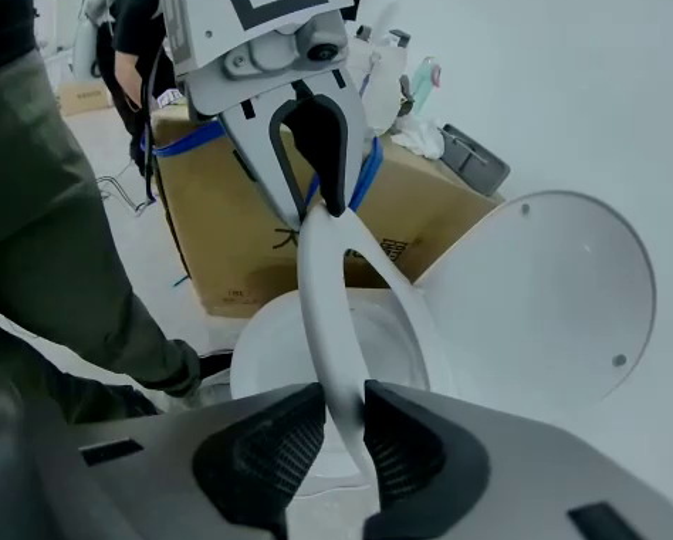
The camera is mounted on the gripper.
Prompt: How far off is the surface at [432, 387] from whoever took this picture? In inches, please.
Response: ~16.5 inches

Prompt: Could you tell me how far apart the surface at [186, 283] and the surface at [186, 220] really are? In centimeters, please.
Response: ~61.1 centimeters

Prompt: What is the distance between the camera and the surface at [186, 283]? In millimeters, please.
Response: ~880 millimeters

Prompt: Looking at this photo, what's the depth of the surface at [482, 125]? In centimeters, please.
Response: ~61.2 centimeters

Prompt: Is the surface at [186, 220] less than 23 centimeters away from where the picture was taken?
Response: No

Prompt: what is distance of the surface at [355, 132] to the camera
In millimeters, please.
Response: ~155 millimeters

